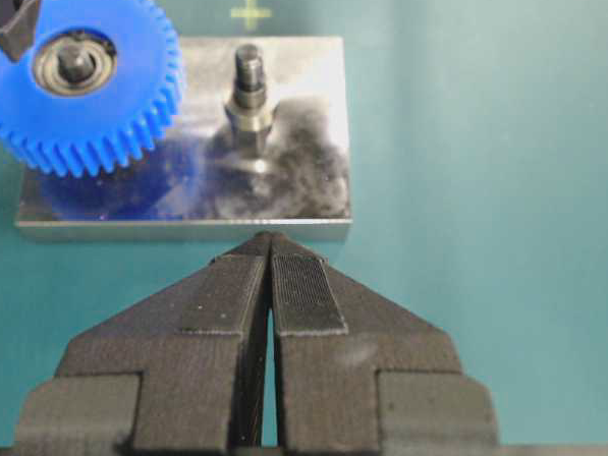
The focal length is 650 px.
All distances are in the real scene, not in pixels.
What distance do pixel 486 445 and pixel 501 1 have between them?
0.35m

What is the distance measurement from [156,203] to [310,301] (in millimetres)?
200

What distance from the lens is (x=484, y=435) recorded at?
2.94 inches

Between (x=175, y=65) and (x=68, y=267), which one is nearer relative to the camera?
(x=175, y=65)

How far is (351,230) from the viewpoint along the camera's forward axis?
31.3cm

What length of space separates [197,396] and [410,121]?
0.28m

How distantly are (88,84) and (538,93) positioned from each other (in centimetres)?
23.1

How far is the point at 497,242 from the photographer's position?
0.31m

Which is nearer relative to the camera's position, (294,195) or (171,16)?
(294,195)

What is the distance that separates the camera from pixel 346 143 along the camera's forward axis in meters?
0.31

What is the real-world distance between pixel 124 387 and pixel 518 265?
0.26 meters

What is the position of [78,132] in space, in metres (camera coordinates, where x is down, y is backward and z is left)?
(-0.036, -0.245, 0.086)

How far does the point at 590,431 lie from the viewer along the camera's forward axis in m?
0.28

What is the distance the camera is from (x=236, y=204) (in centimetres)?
29.2

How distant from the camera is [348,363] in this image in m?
0.08

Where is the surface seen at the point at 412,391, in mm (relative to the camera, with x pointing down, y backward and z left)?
(20, -79, -13)

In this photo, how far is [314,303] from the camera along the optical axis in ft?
0.34

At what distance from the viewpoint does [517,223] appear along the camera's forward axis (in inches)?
12.54

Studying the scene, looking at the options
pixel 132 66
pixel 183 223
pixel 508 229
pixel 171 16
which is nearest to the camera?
pixel 132 66

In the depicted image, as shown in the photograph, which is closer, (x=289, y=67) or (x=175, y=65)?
(x=175, y=65)

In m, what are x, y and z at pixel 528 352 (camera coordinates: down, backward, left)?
(0.056, -0.295, -0.101)

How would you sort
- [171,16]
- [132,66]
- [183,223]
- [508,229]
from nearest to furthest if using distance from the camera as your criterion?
[132,66], [183,223], [508,229], [171,16]

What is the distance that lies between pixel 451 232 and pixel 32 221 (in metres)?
0.19
